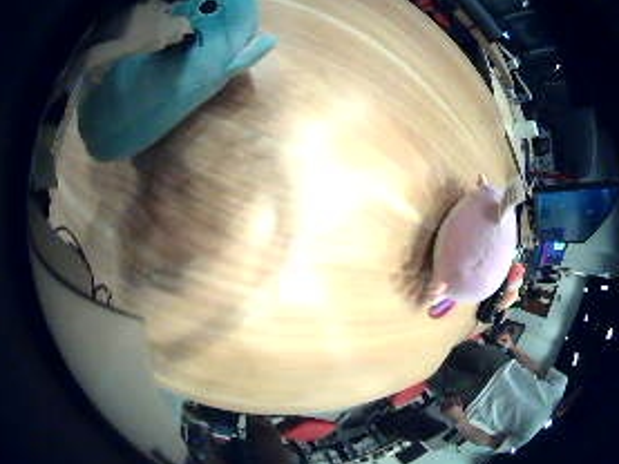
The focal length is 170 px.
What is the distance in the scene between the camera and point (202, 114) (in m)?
0.089

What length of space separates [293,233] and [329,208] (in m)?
0.032

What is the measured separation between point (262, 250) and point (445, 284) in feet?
0.507

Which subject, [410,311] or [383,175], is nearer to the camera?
[383,175]

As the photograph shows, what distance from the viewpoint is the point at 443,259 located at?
4.95 inches

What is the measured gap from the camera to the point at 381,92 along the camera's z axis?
0.115 m

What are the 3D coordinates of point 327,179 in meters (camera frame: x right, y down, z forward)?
(0.013, -0.039, 0.121)

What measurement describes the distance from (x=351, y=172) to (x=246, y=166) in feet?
0.258

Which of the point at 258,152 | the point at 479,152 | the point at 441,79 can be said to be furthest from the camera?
the point at 479,152

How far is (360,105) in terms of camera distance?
0.114 meters

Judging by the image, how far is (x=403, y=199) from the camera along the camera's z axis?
0.466 feet

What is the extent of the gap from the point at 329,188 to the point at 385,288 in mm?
114

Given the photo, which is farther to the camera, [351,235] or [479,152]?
[479,152]

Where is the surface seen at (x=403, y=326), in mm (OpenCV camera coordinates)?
(114, 125, 181)

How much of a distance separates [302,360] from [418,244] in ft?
0.560

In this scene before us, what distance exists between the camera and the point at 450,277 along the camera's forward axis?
11.5cm

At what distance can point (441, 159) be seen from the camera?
0.148 meters

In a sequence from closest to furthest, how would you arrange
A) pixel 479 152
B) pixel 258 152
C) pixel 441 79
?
pixel 258 152 < pixel 441 79 < pixel 479 152

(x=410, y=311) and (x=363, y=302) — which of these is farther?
(x=410, y=311)

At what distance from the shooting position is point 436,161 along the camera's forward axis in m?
0.146

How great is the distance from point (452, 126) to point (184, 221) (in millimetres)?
308

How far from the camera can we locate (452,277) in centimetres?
11.3

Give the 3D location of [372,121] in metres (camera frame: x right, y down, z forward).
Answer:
(0.053, -0.095, 0.119)
